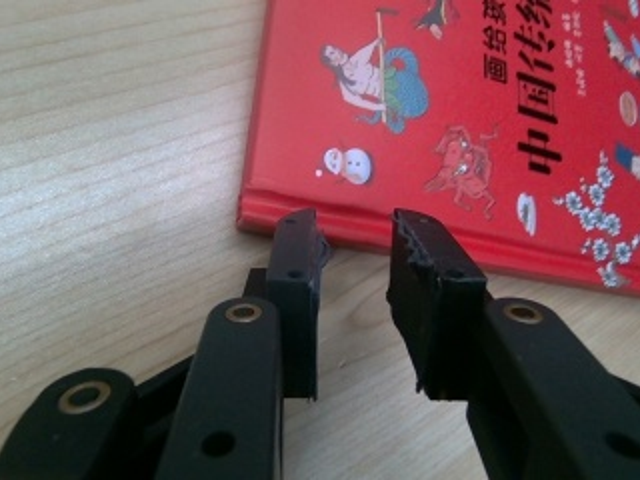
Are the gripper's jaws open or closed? The gripper's jaws are open, with a gap between them.
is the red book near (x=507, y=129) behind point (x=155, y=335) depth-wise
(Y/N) Y
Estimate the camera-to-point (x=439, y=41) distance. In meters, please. About 0.130m
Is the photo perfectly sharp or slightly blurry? Blurry
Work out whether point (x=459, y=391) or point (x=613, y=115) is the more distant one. Point (x=613, y=115)
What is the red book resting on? A light wooden surface
